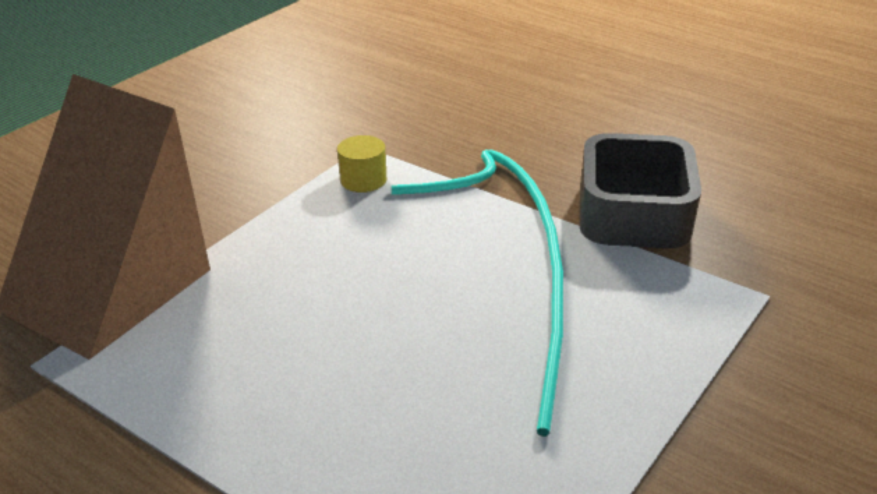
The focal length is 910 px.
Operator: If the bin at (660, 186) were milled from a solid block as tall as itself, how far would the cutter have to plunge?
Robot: 27 millimeters
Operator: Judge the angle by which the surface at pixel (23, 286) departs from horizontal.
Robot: 49 degrees
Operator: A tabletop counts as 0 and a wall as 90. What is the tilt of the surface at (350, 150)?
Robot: 1 degree
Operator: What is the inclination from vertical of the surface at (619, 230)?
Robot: 0 degrees
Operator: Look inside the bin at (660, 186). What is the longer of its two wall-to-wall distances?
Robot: 70 millimeters
